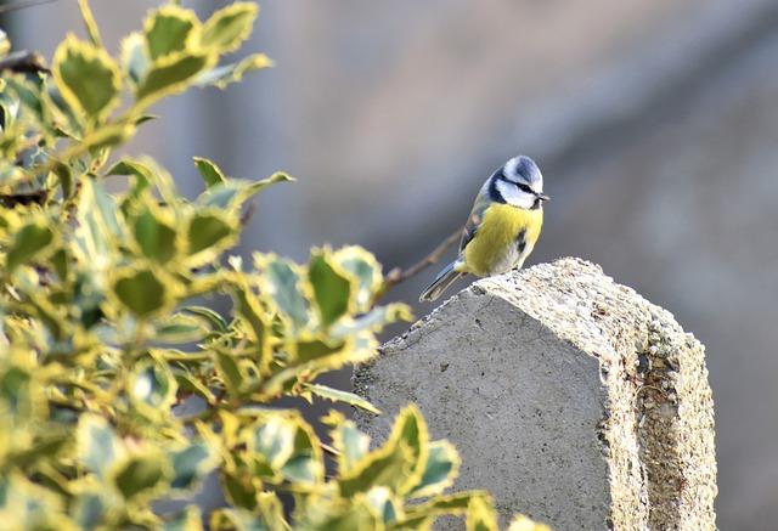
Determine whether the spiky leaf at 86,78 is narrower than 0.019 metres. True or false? False
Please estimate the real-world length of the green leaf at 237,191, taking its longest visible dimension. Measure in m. Approx. 0.06 metres
